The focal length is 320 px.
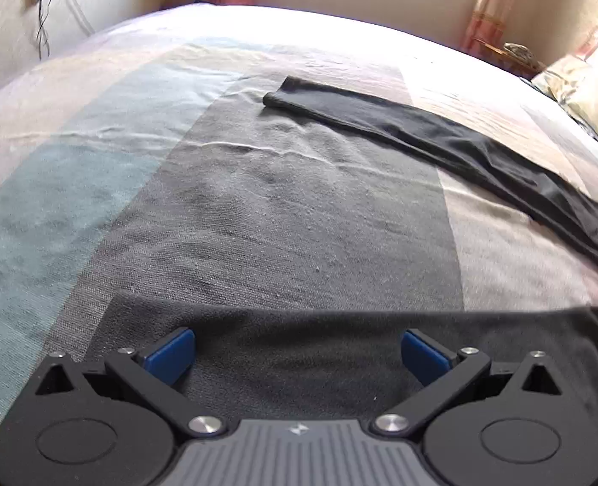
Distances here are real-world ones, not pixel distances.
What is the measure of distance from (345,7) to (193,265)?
2.44 m

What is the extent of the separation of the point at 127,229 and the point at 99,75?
387 mm

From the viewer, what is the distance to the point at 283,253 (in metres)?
0.19

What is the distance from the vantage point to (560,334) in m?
0.17

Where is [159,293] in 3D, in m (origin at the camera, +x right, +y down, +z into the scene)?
(-0.075, 0.027, 0.159)

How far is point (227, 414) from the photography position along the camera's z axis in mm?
123

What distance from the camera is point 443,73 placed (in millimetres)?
599

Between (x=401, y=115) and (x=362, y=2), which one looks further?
(x=362, y=2)

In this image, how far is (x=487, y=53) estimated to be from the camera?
5.180 feet

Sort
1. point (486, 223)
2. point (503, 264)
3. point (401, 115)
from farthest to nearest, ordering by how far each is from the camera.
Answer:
point (401, 115)
point (486, 223)
point (503, 264)

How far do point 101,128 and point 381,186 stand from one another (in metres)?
0.28

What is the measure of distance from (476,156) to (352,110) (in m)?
0.15

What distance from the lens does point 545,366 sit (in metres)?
0.07

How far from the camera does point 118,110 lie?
0.30m

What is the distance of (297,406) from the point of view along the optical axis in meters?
0.13

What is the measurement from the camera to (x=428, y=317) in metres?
0.17

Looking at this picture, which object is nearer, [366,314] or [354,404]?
[354,404]

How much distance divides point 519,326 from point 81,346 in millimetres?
264

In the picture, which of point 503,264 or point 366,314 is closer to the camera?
point 366,314

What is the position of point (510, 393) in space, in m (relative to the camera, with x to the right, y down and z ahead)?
(0.055, 0.038, 0.062)

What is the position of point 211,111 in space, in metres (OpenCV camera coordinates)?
(-0.091, -0.137, 0.302)

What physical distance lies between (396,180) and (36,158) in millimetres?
350

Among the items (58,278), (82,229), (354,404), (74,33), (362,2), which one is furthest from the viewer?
(362,2)
